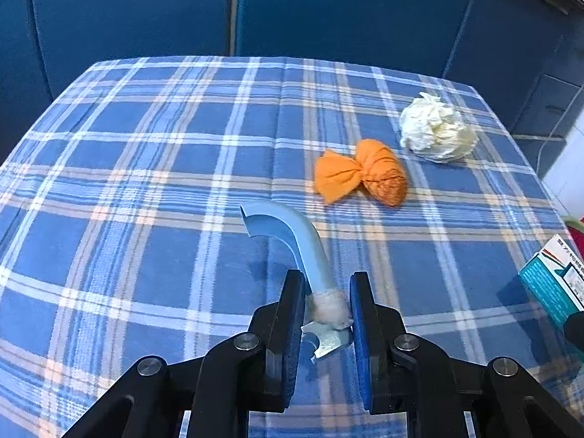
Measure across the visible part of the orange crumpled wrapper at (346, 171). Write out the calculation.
Real size ≈ 6.5 cm
Opposite edges: (314, 171), (405, 173)
Size in the image = sqrt((405 - 314)^2 + (173 - 171)^2) = 91 px
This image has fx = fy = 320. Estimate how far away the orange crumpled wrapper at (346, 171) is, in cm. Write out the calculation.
Distance = focal length * real size / size in the image = 320 * 6.5 / 91 = 22.9 cm
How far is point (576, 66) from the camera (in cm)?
75.8
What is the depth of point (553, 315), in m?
0.15
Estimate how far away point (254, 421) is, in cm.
12.1
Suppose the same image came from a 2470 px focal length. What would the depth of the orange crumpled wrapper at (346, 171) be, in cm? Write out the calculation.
Distance = focal length * real size / size in the image = 2470 * 6.5 / 91 = 176.4 cm
